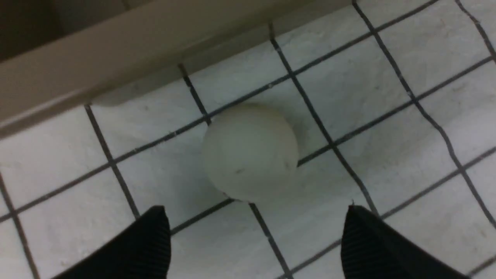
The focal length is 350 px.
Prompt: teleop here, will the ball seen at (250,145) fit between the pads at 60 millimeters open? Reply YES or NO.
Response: YES

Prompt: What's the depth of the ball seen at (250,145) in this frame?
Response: 131 millimeters

